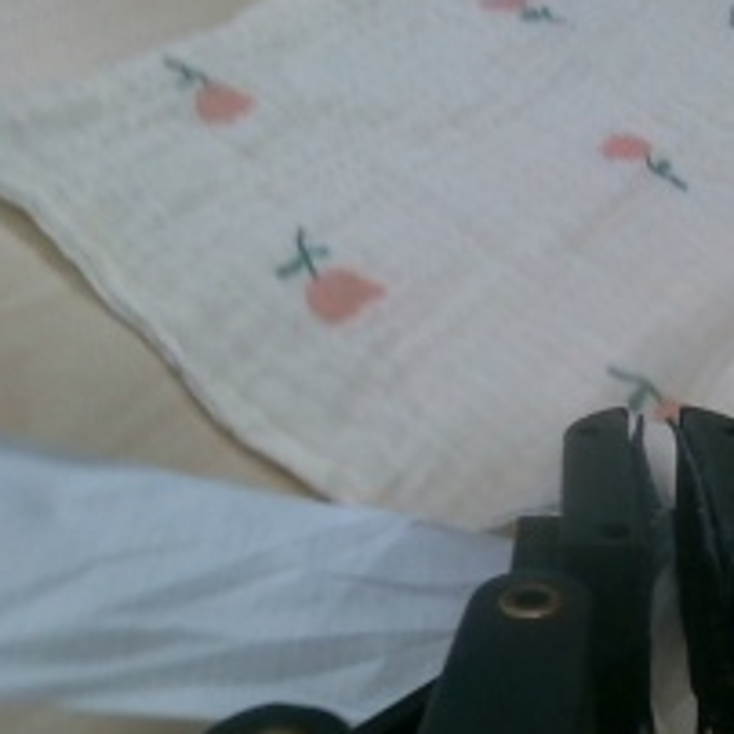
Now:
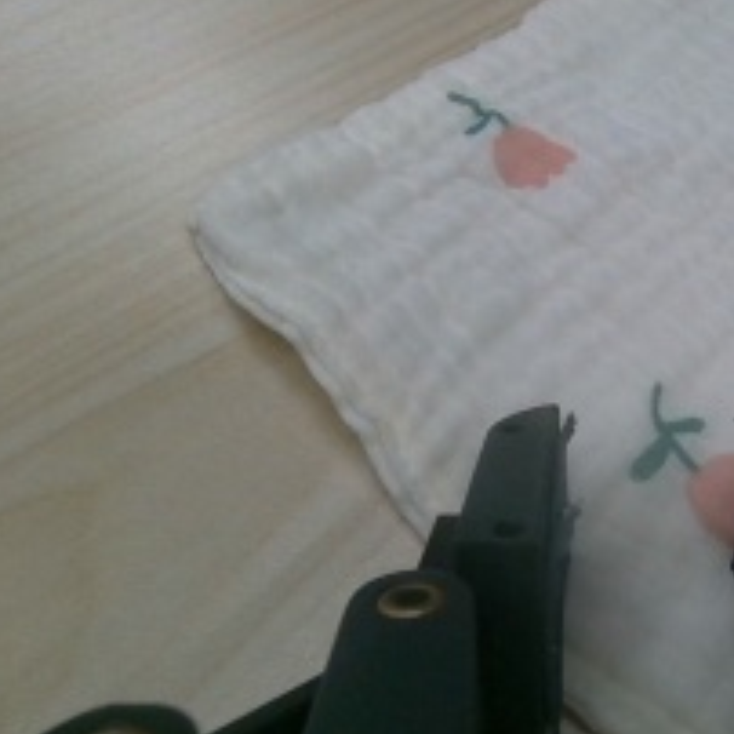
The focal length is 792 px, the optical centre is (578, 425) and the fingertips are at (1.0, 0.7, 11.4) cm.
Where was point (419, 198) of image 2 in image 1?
[135, 126]
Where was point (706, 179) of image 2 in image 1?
[353, 120]
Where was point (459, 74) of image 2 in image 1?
[176, 50]
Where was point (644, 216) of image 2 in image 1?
[304, 141]
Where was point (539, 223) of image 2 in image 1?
[225, 144]
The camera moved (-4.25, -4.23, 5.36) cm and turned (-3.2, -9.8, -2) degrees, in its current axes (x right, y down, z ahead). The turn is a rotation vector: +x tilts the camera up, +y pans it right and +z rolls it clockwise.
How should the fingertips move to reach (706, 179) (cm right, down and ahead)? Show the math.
Match in image 1: (353, 120)
Lens distortion: small
Without the rotation = (353, 120) rotated by (3.2, 9.8, 2) degrees = (502, 73)
Disparity in x = 502 - 706 = -204 px
Pixels from centre = 502 - 578 = -76 px
Depth = (focal length * move right - pixels from centre * move ahead) / disparity = (792 * (-4.25) - (-76) * 5.36) / (-204) = (-3366 - (-407.36)) / (-204) = -2958.64 / (-204) = 14.5 cm
Right of the camera = (x - centre x) * depth / focal length = (706 - 578) * 14.5 / 792 = 2.3 cm
Down from the camera = (y - centre y) * depth / focal length = (179 - 425) * 14.5 / 792 = -4.5 cm
Offset = (right, down, depth) - fingertips = (2.3, -4.5, 14.5) - (1.0, 0.7, 11.4) = (1.3, -5.2, 3.1) cm
Is that point where the fingertips would close? no
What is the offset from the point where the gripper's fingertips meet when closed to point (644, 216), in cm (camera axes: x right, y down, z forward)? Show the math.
Match in image 1: (304, 141)
Lens distortion: small
Without the rotation = (304, 141) rotated by (3.2, 9.8, 2) degrees = (455, 96)
Disparity in x = 455 - 644 = -189 px
Pixels from centre = 455 - 578 = -123 px
Depth = (focal length * move right - pixels from centre * move ahead) / disparity = (792 * (-4.25) - (-123) * 5.36) / (-189) = (-3366 - (-659.28)) / (-189) = -2706.72 / (-189) = 14.3 cm
Right of the camera = (x - centre x) * depth / focal length = (644 - 578) * 14.3 / 792 = 1.2 cm
Down from the camera = (y - centre y) * depth / focal length = (216 - 425) * 14.3 / 792 = -3.8 cm
Offset = (right, down, depth) - fingertips = (1.2, -3.8, 14.3) - (1.0, 0.7, 11.4) = (0.2, -4.5, 2.9) cm
Is that point where the fingertips would close? no
